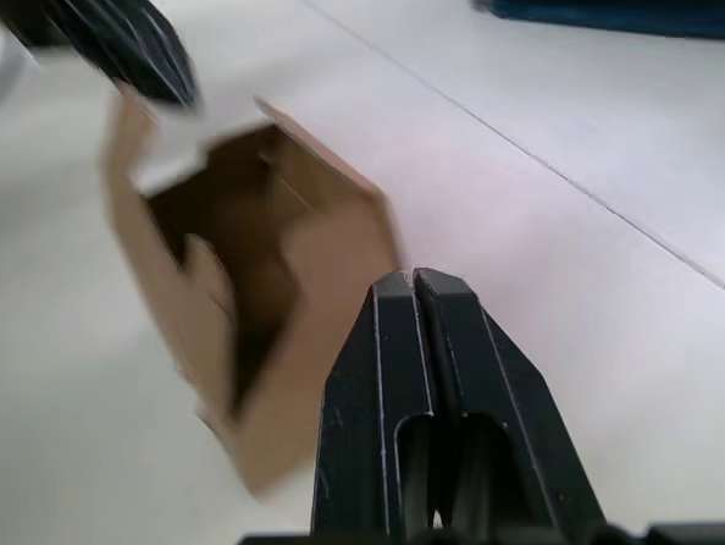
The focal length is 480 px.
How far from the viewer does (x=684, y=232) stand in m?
0.24

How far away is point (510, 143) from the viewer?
292mm

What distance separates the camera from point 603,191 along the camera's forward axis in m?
0.26

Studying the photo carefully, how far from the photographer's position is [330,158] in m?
0.15

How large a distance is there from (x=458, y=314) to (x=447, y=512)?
0.03m

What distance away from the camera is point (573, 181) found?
0.27 meters

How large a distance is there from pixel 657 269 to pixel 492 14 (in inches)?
11.89

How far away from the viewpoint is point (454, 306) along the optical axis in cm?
7.3

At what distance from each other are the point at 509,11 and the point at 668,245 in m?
0.28

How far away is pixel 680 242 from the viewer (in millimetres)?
235

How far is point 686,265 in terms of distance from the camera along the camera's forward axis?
0.23 metres

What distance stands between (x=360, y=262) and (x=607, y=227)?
173 mm

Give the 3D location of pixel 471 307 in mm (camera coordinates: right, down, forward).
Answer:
(17, 5, 73)

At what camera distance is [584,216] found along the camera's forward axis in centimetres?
24.7

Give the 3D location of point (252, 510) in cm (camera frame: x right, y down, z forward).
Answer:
(-3.7, 8.0, 15.9)

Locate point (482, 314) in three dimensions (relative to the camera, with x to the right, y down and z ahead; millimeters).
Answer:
(18, 6, 72)
